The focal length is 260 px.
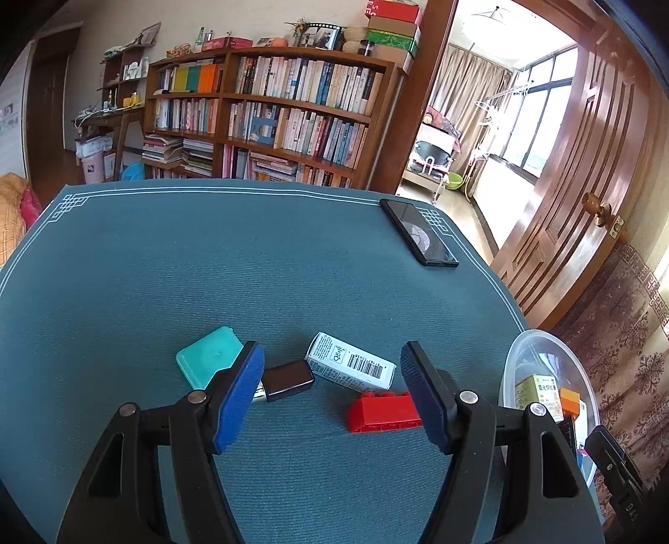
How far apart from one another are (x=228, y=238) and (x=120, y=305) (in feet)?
0.47

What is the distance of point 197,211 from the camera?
299 millimetres

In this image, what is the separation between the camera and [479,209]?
3.36m

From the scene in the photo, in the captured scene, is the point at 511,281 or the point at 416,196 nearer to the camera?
the point at 511,281

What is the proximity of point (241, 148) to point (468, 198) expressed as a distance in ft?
13.08

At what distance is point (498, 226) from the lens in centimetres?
257.5

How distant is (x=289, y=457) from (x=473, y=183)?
4.75 meters

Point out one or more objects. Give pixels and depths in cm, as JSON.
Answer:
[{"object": "black phone", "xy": [420, 234], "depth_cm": 37.7}, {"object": "small brown box", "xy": [289, 380], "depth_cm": 16.2}, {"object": "red brick", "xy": [383, 411], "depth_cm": 14.8}, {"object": "white carton", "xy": [351, 368], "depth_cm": 17.2}, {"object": "teal case", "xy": [207, 359], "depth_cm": 15.7}, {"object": "teal table mat", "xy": [208, 260], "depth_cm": 24.4}]

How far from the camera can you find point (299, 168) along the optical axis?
1.14m

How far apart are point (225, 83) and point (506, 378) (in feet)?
4.85

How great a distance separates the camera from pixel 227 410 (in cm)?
7.1

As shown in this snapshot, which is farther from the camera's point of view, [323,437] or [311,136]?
[311,136]

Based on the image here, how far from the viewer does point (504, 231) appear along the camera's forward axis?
7.517 feet

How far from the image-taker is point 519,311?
315 mm

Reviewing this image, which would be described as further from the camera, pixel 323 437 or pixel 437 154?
pixel 437 154

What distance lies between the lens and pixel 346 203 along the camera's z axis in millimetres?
407

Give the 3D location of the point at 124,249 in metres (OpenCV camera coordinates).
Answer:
(-0.232, -0.034, 0.220)

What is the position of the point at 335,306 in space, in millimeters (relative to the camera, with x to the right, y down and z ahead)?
(5, 25, 240)
